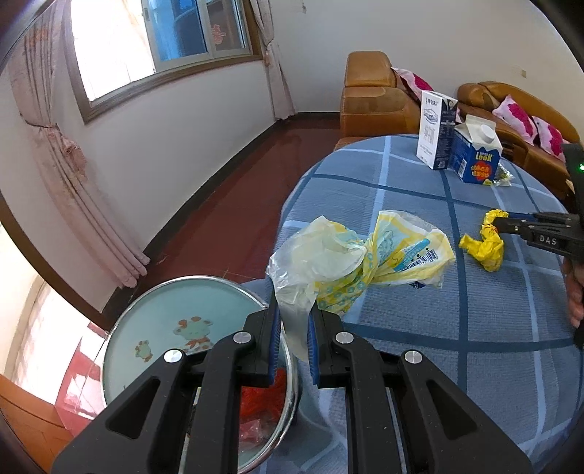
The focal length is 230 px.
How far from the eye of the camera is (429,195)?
0.902 ft

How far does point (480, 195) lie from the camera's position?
26.1 cm

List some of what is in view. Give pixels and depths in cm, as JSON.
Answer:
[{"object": "table", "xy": [475, 328], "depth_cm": 14.1}, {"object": "pale plastic wrapper", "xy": [359, 255], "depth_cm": 12.4}, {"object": "lidded bin", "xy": [164, 328], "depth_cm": 25.5}]

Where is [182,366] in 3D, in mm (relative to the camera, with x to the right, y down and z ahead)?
(-37, 43, 61)

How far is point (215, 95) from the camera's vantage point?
1.341 metres

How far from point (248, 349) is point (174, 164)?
55.03 inches

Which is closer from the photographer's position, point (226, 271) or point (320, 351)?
point (320, 351)

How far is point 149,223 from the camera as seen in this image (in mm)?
1086

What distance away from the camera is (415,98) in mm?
1008

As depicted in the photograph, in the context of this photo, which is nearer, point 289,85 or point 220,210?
point 220,210

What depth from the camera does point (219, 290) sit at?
23.4 centimetres

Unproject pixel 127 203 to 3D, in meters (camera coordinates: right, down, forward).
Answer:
(-0.843, -0.187, 0.919)

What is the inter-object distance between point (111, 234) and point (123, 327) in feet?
2.577

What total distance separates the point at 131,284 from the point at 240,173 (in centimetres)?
120.6

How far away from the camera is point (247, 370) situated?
65mm

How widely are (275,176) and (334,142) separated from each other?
2.417 feet

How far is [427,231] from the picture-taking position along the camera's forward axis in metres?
0.139

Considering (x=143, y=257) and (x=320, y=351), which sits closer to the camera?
(x=320, y=351)
